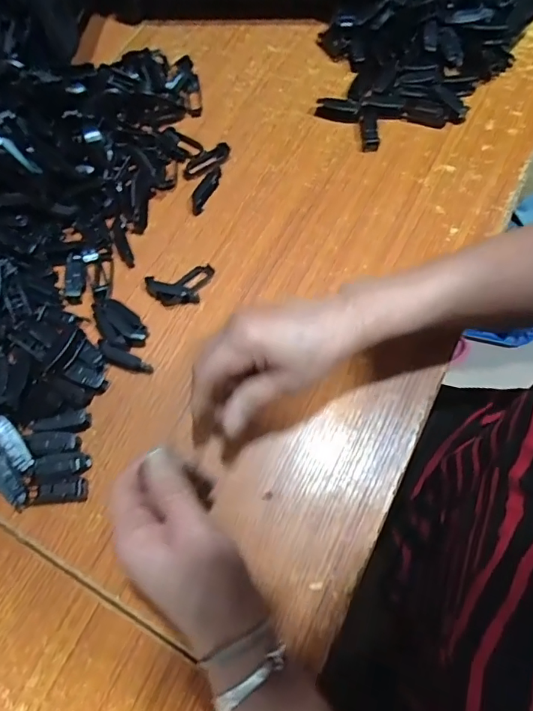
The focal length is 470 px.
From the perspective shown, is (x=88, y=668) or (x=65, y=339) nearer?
(x=88, y=668)

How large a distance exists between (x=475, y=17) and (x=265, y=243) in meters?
0.34

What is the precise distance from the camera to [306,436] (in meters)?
0.38

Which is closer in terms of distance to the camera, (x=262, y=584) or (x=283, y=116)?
(x=262, y=584)

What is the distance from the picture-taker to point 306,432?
15.16 inches

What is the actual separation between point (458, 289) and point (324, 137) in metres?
0.27

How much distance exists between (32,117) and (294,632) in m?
0.51

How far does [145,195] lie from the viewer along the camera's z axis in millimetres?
486

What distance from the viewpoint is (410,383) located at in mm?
401

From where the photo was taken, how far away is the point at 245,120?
1.704ft

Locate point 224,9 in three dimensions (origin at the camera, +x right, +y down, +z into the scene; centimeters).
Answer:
(-5.3, -43.1, 57.5)

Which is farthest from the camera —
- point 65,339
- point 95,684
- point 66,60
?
point 66,60

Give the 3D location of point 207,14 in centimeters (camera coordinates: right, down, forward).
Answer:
(-7.5, -43.1, 58.1)

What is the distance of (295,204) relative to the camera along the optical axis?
18.61 inches

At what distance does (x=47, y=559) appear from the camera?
1.170ft

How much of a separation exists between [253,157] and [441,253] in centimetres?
22.0

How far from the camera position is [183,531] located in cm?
27.8

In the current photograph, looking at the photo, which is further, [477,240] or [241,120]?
[241,120]

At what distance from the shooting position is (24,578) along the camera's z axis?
353mm

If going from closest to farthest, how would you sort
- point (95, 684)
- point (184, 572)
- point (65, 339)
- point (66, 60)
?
point (184, 572) < point (95, 684) < point (65, 339) < point (66, 60)

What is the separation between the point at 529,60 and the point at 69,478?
0.64 metres

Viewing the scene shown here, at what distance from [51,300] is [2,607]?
25.8cm

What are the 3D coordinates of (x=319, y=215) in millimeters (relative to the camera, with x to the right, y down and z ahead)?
(53, -140, 468)
